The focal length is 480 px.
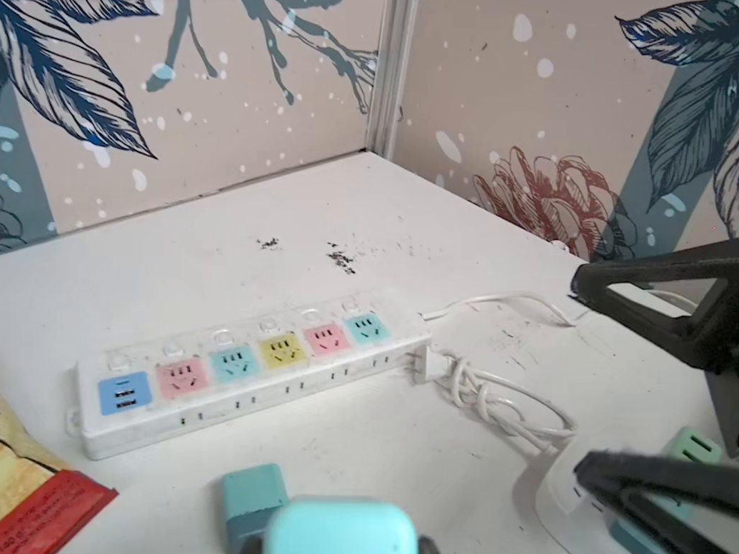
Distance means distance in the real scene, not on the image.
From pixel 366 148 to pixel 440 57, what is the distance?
20.9 centimetres

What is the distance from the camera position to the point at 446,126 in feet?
2.724

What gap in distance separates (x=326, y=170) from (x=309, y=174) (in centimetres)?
3.2

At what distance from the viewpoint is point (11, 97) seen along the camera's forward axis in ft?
1.597

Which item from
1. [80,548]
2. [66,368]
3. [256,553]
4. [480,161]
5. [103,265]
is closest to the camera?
[256,553]

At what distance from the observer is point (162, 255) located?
540mm

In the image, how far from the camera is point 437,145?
856mm

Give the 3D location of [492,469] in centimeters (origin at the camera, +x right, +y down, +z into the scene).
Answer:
(9.6, 14.2, 38.5)

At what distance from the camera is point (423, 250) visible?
2.082ft

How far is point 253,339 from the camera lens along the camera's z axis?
41.3 centimetres

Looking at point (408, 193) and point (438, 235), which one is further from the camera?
point (408, 193)

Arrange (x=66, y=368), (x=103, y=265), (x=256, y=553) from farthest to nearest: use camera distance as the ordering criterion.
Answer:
(x=103, y=265) > (x=66, y=368) > (x=256, y=553)

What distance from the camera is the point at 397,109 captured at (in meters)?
0.893

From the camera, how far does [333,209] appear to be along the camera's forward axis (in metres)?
0.688

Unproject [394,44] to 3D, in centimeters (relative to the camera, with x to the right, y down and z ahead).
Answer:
(4.0, -37.2, 83.6)

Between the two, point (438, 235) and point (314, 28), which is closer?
point (438, 235)

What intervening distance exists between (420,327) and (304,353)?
0.117 meters

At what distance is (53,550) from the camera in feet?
0.821

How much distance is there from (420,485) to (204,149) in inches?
20.80

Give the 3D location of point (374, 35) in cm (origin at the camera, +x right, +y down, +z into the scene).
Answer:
(0.6, -38.2, 82.3)

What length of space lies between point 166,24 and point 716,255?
602 mm

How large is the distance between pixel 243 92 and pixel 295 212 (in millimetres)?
186
